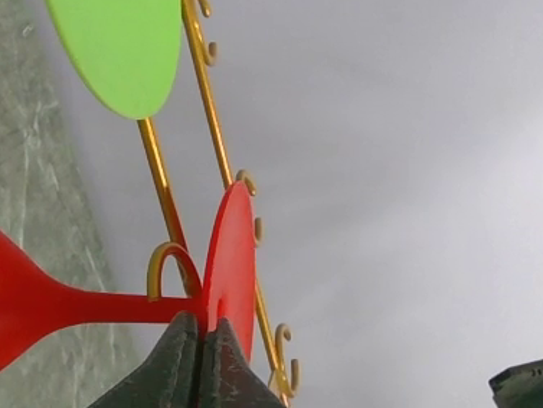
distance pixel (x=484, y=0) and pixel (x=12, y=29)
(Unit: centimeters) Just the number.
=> 51.6
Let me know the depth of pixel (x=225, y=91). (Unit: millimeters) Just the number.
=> 762
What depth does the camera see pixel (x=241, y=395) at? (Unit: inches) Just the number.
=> 3.6
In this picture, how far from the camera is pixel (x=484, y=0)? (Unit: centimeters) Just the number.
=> 69.3
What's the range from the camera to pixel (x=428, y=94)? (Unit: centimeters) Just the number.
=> 72.7
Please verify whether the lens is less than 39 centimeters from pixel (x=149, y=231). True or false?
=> False.
